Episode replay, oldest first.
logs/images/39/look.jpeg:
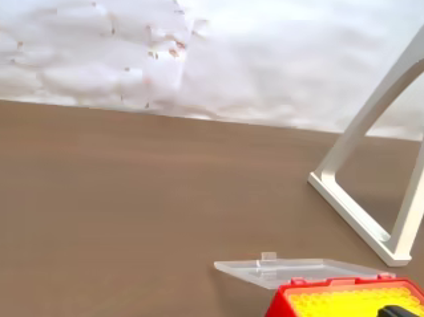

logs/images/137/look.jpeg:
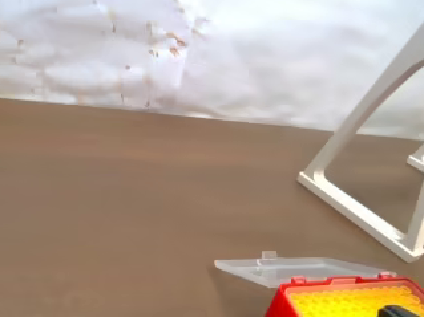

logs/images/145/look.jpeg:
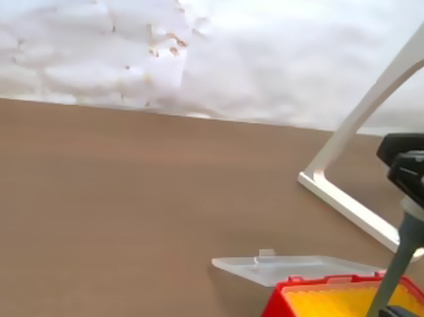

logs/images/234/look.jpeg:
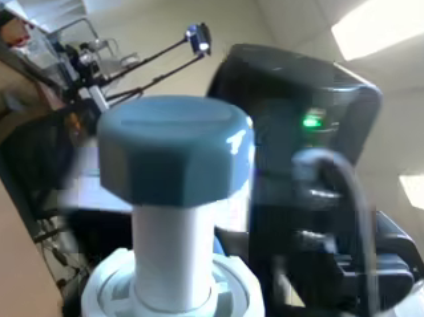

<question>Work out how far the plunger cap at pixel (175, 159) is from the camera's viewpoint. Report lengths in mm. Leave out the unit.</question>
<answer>58</answer>
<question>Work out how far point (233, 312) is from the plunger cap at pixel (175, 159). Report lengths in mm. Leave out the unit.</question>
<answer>30</answer>
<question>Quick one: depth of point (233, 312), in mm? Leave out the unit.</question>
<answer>71</answer>
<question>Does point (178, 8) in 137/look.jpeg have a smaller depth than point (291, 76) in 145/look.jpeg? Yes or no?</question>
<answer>yes</answer>
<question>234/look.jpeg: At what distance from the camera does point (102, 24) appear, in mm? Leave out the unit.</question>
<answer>4095</answer>
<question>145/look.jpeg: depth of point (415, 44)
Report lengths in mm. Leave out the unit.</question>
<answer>477</answer>
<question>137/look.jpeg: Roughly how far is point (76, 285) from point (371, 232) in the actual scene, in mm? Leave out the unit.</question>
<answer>344</answer>
